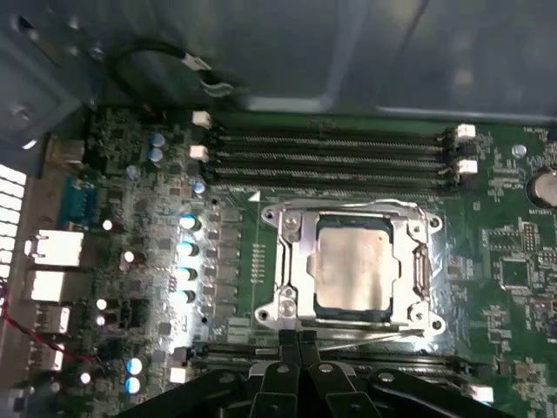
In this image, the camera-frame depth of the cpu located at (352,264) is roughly 7.3 in.
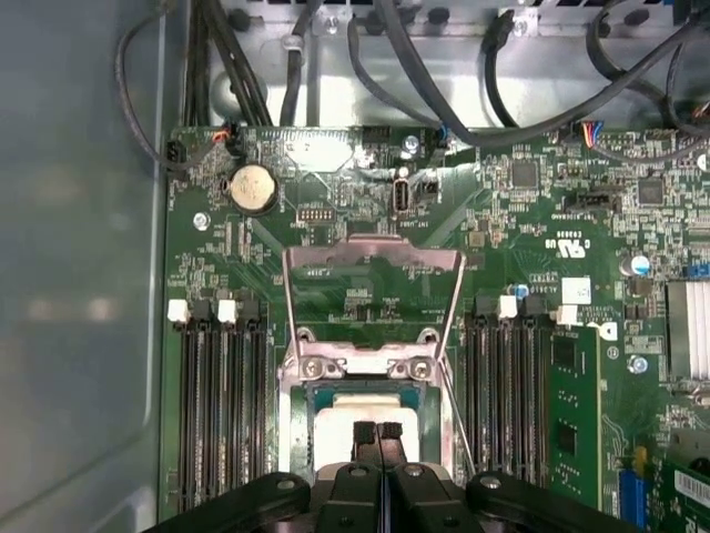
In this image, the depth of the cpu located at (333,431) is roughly 7.2 in.
